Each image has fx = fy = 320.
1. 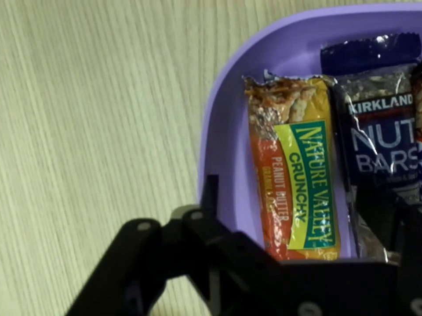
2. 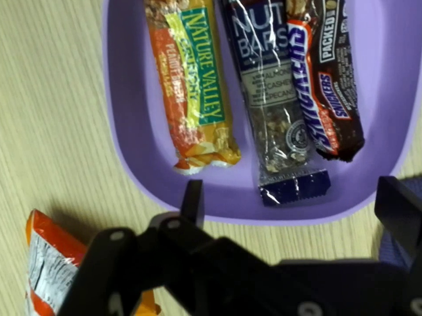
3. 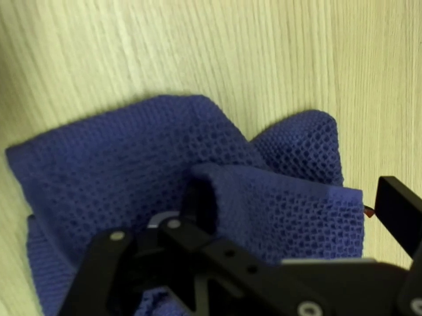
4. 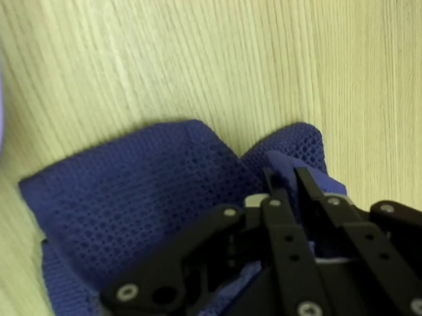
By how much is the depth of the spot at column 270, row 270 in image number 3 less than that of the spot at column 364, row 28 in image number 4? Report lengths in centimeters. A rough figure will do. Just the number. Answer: 16
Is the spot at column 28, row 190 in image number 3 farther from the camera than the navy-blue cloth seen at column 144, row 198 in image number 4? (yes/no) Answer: No
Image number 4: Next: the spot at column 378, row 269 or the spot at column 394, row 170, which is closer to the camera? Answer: spot at column 378, row 269
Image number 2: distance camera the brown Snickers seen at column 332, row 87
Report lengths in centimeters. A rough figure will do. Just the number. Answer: 18
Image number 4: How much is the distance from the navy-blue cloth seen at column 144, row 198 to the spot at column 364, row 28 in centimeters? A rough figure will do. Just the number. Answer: 21
